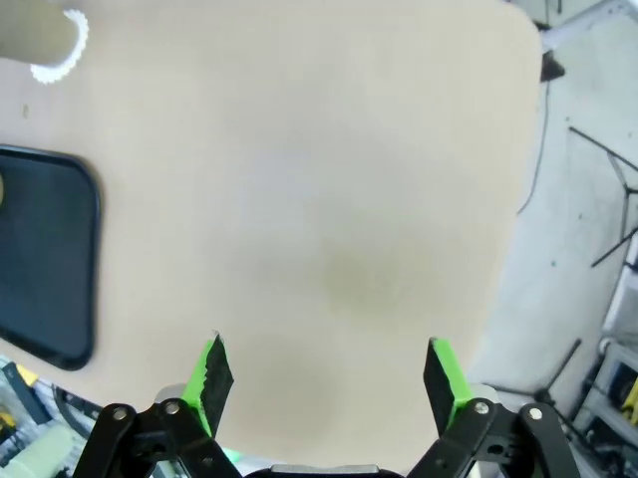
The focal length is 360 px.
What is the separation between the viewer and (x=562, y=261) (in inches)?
51.01

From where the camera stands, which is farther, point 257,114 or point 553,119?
point 553,119

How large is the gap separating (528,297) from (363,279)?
4.143ft

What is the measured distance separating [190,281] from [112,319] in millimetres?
116

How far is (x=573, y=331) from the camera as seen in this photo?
4.454 ft

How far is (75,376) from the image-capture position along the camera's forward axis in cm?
37.3

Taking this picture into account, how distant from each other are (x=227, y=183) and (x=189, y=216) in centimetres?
5.1

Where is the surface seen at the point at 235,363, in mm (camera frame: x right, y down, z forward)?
(-97, 125, 369)

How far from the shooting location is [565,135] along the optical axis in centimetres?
120.1

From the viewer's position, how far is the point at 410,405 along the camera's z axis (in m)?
0.382

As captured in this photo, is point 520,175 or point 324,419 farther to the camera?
point 324,419

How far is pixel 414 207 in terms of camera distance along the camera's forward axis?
0.343m

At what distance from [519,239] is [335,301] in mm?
1182

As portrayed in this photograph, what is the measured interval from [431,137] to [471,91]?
6.9 cm

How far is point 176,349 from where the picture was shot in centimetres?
36.5

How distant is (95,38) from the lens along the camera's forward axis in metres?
0.301

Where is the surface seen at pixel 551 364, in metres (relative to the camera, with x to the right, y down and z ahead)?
(1.042, 0.540, 1.384)

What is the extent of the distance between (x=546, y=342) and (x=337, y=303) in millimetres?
1440

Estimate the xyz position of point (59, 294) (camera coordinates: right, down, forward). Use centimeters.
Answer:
(-31.7, 5.5, 34.7)

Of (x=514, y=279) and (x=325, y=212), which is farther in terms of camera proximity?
(x=514, y=279)

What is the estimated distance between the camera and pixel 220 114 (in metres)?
0.324
